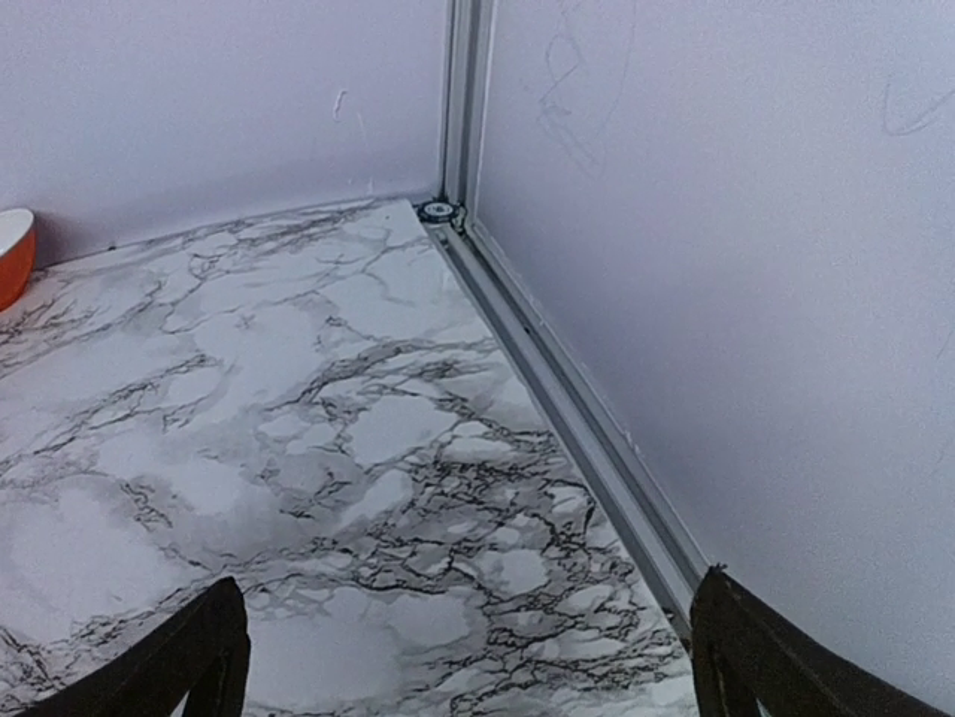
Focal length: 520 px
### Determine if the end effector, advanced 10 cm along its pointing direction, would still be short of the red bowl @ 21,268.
Yes

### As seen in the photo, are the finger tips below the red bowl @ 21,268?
Yes

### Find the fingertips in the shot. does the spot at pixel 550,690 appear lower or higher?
Lower

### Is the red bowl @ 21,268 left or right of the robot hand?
left

